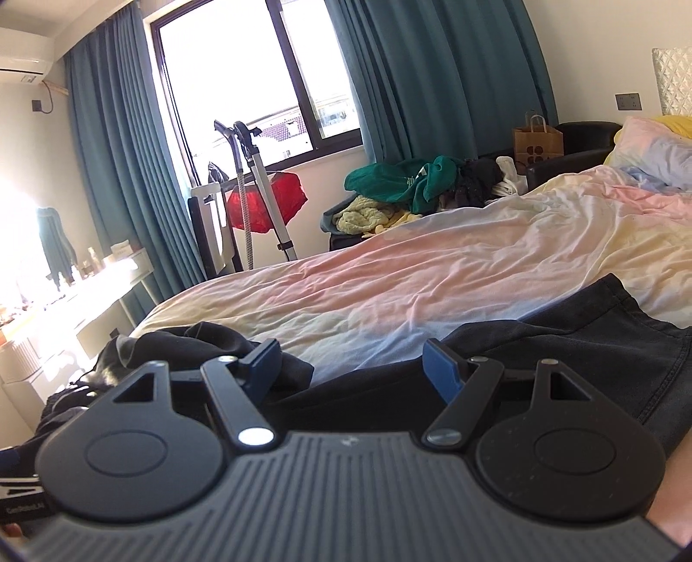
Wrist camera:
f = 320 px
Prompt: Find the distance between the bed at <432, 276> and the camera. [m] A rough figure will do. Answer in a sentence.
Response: The bed at <432, 276> is at a depth of 0.5 meters.

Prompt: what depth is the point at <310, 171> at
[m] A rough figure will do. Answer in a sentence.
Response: The point at <310, 171> is at a depth of 1.9 meters.

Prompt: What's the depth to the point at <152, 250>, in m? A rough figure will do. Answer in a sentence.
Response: From where the picture was taken, the point at <152, 250> is about 1.8 meters away.

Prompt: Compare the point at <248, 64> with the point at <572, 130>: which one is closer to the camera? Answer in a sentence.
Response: The nearer to the camera, of the point at <248, 64> and the point at <572, 130>, is the point at <572, 130>.

